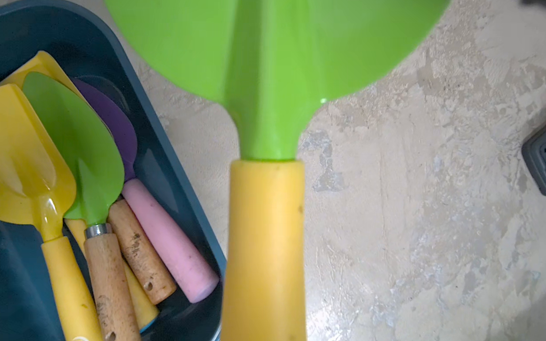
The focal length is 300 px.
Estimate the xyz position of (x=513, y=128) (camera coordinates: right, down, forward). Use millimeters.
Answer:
(248, -40, 319)

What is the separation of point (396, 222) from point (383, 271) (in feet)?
0.15

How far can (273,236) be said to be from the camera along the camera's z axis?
6.9 cm

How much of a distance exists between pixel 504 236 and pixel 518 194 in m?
0.04

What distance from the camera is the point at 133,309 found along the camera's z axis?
194 mm

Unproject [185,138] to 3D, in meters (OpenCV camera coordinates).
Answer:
(-0.075, -0.025, 0.255)

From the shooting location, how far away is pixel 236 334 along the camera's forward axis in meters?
0.07

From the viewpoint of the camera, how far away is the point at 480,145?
0.31m

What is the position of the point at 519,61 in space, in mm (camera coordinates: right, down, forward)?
(258, -106, 330)

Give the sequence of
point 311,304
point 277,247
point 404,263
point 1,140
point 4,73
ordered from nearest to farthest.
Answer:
1. point 277,247
2. point 1,140
3. point 4,73
4. point 311,304
5. point 404,263

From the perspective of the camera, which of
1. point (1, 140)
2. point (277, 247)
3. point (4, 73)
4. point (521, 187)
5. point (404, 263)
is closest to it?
point (277, 247)

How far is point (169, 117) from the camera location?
0.26m

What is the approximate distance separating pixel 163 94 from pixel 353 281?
229 mm

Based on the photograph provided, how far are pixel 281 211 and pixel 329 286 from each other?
22.1 cm

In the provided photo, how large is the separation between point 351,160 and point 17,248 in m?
0.29

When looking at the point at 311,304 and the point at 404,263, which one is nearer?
the point at 311,304

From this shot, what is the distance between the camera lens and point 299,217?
2.87 inches

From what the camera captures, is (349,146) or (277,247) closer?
(277,247)

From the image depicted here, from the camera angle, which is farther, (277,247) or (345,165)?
(345,165)

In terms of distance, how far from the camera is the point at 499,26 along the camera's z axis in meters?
0.33

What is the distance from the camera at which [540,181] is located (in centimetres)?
31.0

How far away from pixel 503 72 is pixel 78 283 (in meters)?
0.43

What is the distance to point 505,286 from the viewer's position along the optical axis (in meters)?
0.30
